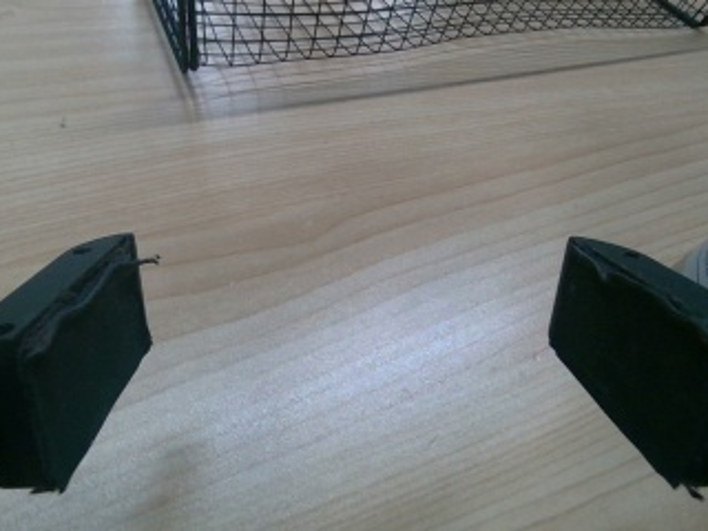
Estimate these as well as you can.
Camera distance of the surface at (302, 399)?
Approximately 0.142 metres.
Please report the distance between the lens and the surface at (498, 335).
Approximately 0.168 metres.
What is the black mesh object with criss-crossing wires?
It looks like a wire basket.
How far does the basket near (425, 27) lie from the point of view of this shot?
Approximately 0.282 metres.
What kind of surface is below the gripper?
It is a light wood-grain surface, like a tabletop.
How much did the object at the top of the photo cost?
The photo can't show its price.
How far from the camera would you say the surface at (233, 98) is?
Approximately 0.215 metres.
